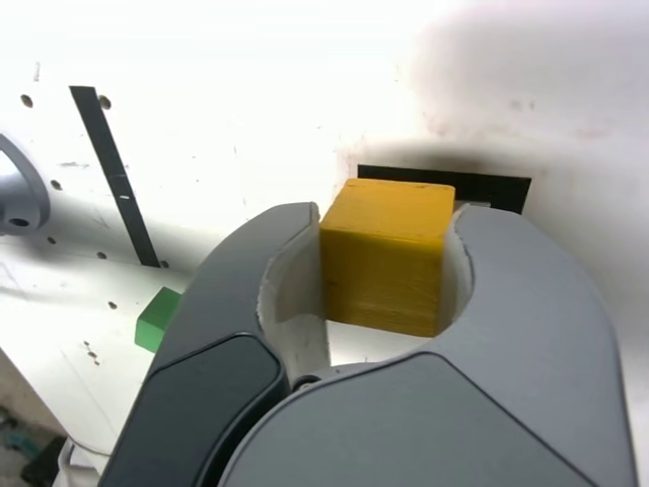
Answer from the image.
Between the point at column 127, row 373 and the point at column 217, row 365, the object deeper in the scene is the point at column 127, row 373.
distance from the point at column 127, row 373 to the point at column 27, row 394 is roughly 2.653 m
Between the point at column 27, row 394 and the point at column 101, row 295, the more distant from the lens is the point at column 27, row 394.
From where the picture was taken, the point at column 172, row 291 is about 0.353 m away.
